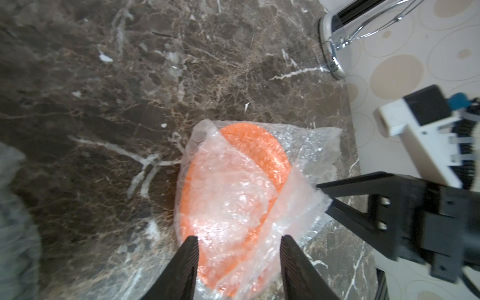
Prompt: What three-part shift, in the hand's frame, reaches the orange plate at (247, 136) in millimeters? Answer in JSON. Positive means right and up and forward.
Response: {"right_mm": 10, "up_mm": 22, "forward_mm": 95}

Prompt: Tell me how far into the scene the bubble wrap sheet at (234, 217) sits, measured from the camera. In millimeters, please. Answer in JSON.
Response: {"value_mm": 144}

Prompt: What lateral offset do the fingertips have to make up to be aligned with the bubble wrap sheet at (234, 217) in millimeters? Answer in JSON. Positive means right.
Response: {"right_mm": -3}

